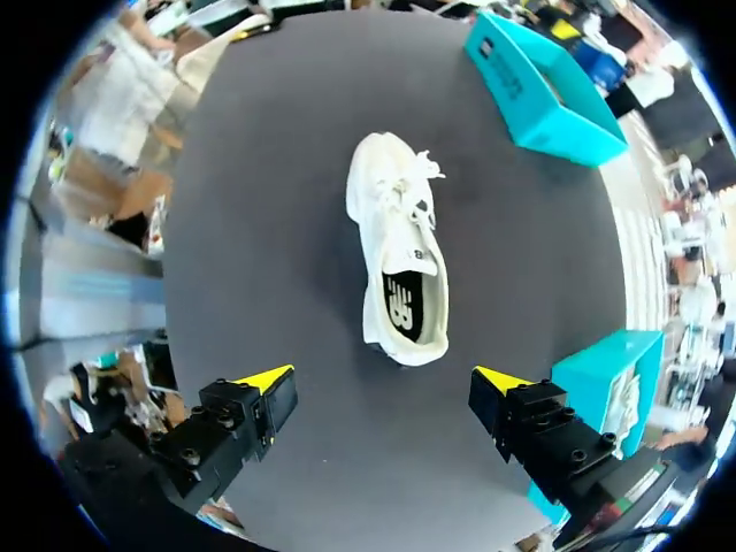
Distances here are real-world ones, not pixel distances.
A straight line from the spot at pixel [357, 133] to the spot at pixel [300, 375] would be 14.4 inches long.
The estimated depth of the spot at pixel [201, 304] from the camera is 11.1 inches.
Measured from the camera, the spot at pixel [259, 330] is 11.5 inches away.
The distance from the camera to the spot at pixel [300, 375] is 11.6 inches.
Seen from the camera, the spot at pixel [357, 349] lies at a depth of 12.1 inches.
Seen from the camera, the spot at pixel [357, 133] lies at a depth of 12.9 inches.
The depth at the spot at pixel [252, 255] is 11.7 inches.
